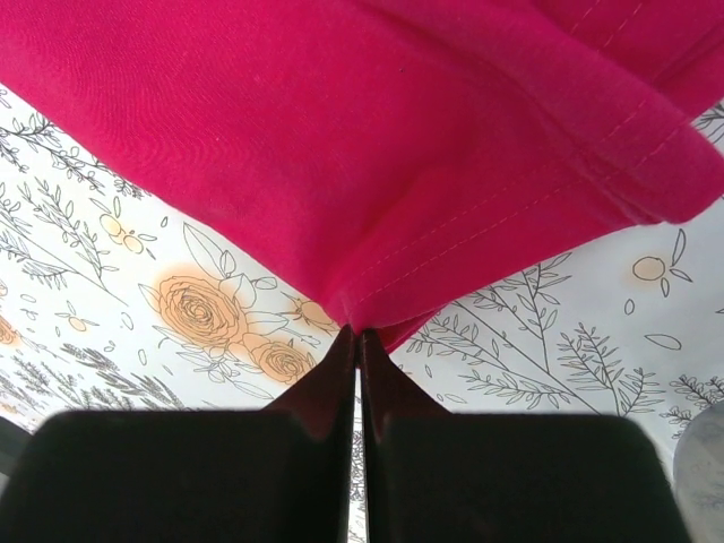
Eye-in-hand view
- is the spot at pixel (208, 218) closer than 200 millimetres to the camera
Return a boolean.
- true
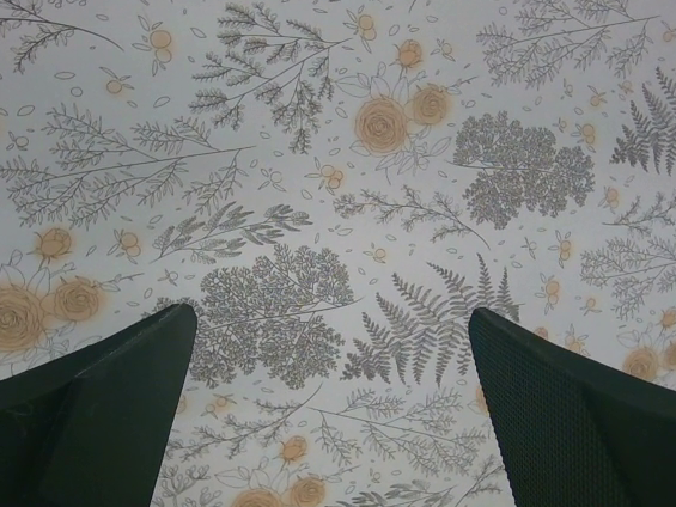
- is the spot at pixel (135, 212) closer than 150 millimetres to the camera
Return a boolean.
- false
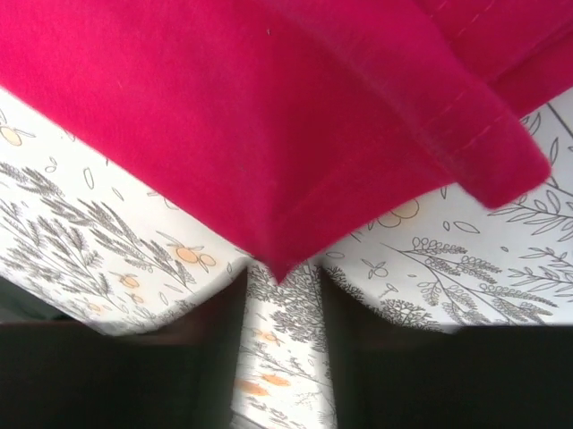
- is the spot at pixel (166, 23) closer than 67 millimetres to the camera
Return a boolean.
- false
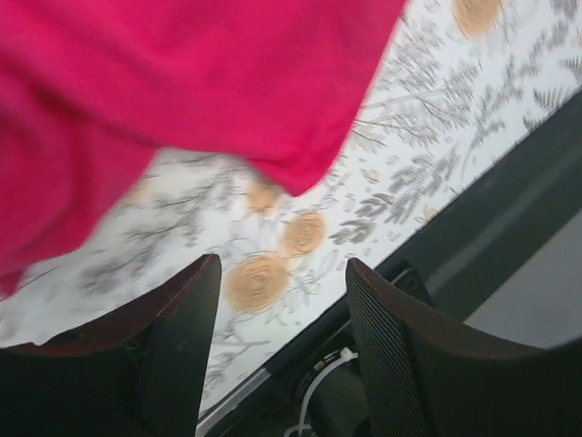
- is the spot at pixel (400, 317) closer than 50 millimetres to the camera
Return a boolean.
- false
